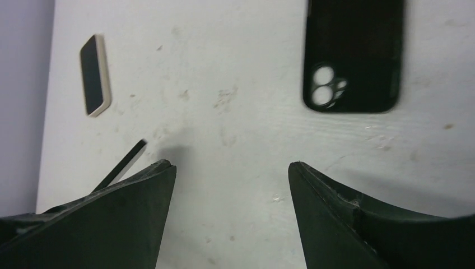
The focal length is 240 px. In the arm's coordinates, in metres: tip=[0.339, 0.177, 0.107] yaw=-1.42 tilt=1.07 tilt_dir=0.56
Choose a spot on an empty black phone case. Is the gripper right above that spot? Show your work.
Empty black phone case: pixel (353, 53)
Spot straight below the gripper: (294, 158)
Gap right in the image ≈ 0.055 m
Gap up in the image ≈ 0.089 m
Image right, in the arm's axes = (cos(yaw), sin(yaw)) = (cos(-1.42), sin(-1.42)) = (0.150, -0.989)
Image up, in the arm's axes = (-sin(yaw), cos(yaw)) = (0.989, 0.150)
Move = gap right · image right + gap up · image up = 0.055 · (0.150, -0.989) + 0.089 · (0.989, 0.150) = (0.096, -0.041) m
New position = tip + move = (0.339, 0.177) + (0.096, -0.041) = (0.435, 0.136) m
Length of the move = √(0.096² + (-0.041)²) = 0.104 m
Lined up (within 0.02 m)? 0.104 ≥ 0.02, so no
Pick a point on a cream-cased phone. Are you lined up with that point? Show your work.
Cream-cased phone: pixel (94, 74)
Spot straight below the gripper: (294, 158)
Gap right in the image ≈ -0.383 m
Gap up in the image ≈ 0.145 m
Image right, in the arm's axes = (cos(yaw), sin(yaw)) = (cos(-1.42), sin(-1.42)) = (0.150, -0.989)
Image up, in the arm's axes = (-sin(yaw), cos(yaw)) = (0.989, 0.150)
Move = gap right · image right + gap up · image up = -0.383 · (0.150, -0.989) + 0.145 · (0.989, 0.150) = (0.086, 0.401) m
New position = tip + move = (0.339, 0.177) + (0.086, 0.401) = (0.425, 0.578) m
Length of the move = √(0.086² + 0.401²) = 0.410 m
Lined up (within 0.02 m)? 0.410 ≥ 0.02, so no
